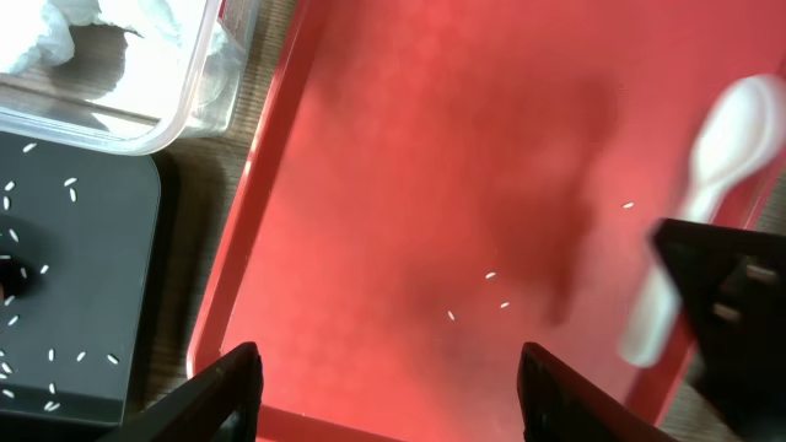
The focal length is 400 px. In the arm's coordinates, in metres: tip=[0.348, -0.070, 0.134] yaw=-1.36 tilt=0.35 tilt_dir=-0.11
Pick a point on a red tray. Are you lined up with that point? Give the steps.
Red tray: pixel (475, 120)
Where the gripper would land: (364, 248)
Offset right in the image: about 0.064 m
Offset up in the image: about 0.075 m
Image right, in the arm's axes = (cos(yaw), sin(yaw)) = (cos(-1.36), sin(-1.36)) = (0.209, -0.978)
Image up, in the arm's axes = (-sin(yaw), cos(yaw)) = (0.978, 0.209)
Move = offset right * image right + offset up * image up = 0.064 * (0.209, -0.978) + 0.075 * (0.978, 0.209) = (0.087, -0.047) m
Goal = tip + move = (0.348, -0.070) + (0.087, -0.047) = (0.435, -0.117) m
Distance to move = sqrt(0.087^2 + (-0.047)^2) = 0.099 m
Lined up (within 0.02 m)? 0.099 >= 0.02, so no
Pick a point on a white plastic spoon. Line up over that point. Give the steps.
White plastic spoon: pixel (741, 139)
Where the gripper would land: (364, 248)
Offset right in the image: about 0.224 m
Offset up in the image: about 0.067 m
Image right, in the arm's axes = (cos(yaw), sin(yaw)) = (cos(-1.36), sin(-1.36)) = (0.209, -0.978)
Image up, in the arm's axes = (-sin(yaw), cos(yaw)) = (0.978, 0.209)
Move = offset right * image right + offset up * image up = 0.224 * (0.209, -0.978) + 0.067 * (0.978, 0.209) = (0.112, -0.205) m
Goal = tip + move = (0.348, -0.070) + (0.112, -0.205) = (0.460, -0.275) m
Distance to move = sqrt(0.112^2 + (-0.205)^2) = 0.234 m
Lined up before moving (within 0.02 m)? 0.234 >= 0.02, so no
